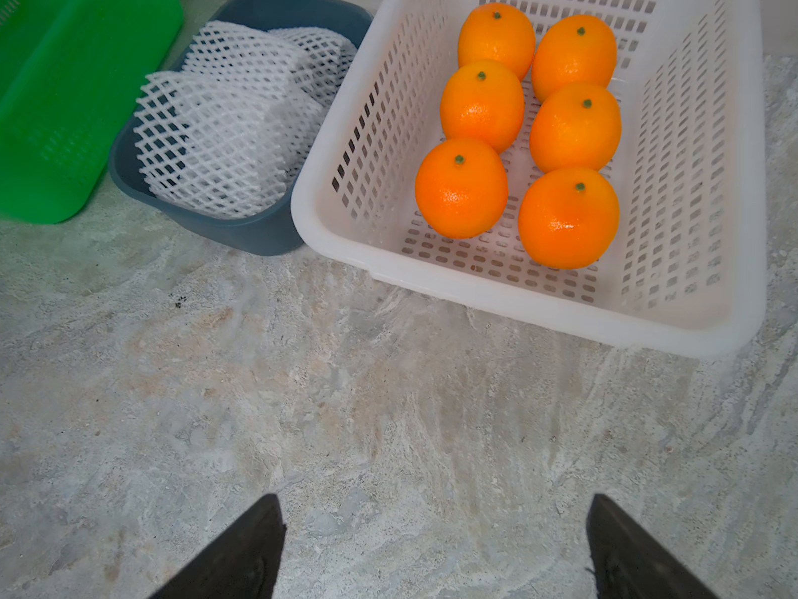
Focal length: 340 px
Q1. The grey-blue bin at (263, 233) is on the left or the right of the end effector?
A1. left

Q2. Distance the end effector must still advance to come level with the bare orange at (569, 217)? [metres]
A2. 0.190 m

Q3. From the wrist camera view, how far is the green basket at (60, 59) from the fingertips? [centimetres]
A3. 44.6 cm

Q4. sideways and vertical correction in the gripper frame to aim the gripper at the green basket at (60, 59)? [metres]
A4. left by 0.315 m; up by 0.144 m

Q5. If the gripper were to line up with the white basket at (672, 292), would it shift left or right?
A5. right

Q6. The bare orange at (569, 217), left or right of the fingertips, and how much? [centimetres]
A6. right by 10.1 cm

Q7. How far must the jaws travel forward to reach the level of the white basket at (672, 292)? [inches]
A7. 5.8 in

